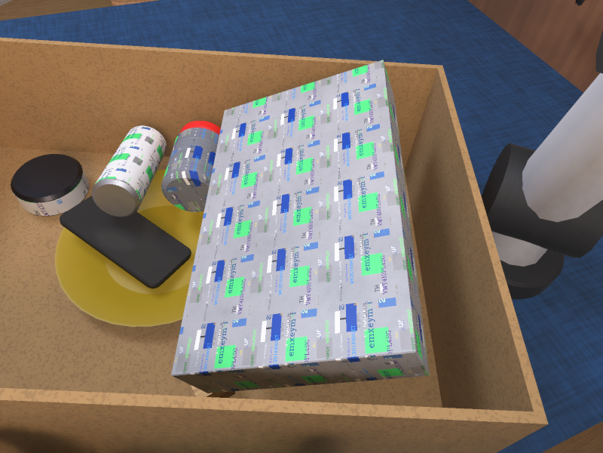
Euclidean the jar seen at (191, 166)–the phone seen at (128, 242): 12 cm
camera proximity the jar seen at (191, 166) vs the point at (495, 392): The point at (495, 392)
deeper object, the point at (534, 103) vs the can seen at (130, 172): The point at (534, 103)
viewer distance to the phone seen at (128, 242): 52 cm
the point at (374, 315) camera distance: 30 cm
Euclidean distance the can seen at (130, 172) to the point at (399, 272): 34 cm
